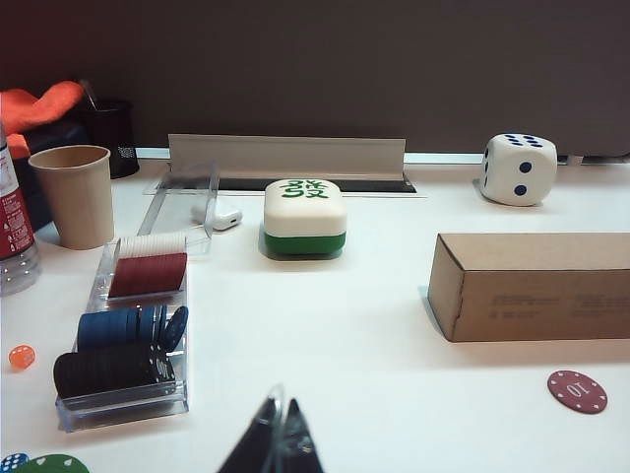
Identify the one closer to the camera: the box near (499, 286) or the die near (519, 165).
box
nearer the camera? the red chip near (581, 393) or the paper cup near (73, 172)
red chip
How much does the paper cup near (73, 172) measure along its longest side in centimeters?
10.8
